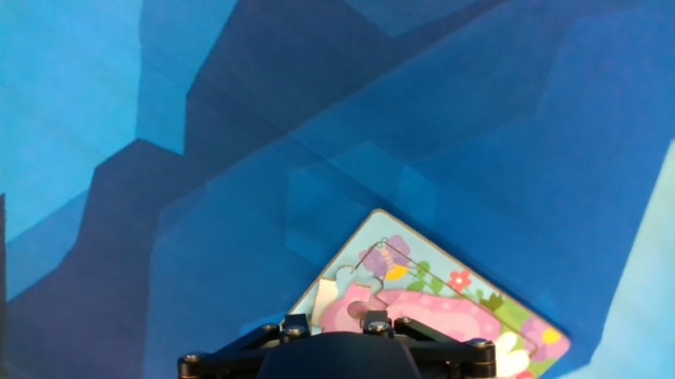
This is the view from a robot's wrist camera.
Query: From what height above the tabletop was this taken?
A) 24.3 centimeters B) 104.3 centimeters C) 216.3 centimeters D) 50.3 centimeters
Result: A
